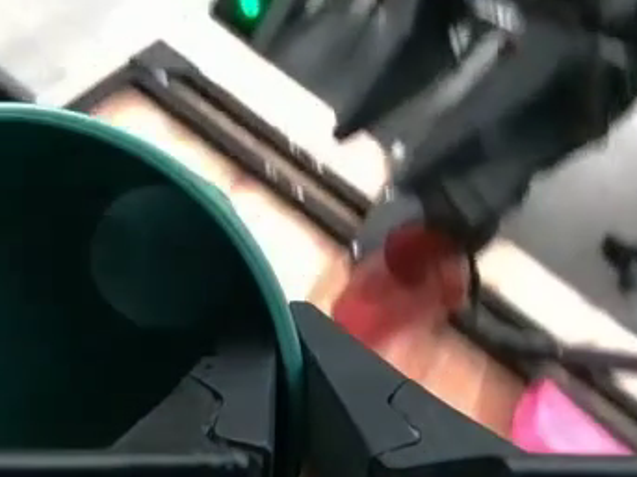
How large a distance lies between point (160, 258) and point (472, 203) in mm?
444

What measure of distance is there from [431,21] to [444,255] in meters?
0.351

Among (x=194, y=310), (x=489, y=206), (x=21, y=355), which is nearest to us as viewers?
(x=21, y=355)

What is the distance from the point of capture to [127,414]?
14.4 cm

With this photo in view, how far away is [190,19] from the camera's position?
2.385 feet

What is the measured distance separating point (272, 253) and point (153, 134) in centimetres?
17.6

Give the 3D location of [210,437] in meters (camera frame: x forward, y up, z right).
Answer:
(0.060, -0.020, -0.011)

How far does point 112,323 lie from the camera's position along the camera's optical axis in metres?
0.162

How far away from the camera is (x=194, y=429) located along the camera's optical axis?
0.061 metres

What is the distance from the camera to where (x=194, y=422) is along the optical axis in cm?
6.2

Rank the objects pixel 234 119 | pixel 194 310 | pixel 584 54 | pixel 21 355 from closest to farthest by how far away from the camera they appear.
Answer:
pixel 21 355 → pixel 194 310 → pixel 584 54 → pixel 234 119

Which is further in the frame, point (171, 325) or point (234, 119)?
point (234, 119)

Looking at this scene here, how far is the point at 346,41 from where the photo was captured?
7.474 feet

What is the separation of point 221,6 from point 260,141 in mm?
1652

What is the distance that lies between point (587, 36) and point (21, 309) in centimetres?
24.4

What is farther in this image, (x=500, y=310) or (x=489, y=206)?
(x=500, y=310)

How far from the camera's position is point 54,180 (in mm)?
127

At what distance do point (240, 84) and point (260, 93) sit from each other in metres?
0.028

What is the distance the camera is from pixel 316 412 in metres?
0.080

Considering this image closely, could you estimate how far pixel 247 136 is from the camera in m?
0.669

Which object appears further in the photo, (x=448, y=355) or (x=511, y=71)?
(x=448, y=355)

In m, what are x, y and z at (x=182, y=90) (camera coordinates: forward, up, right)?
(0.650, 0.165, -0.151)

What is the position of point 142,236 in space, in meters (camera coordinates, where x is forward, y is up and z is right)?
(0.164, 0.001, -0.050)
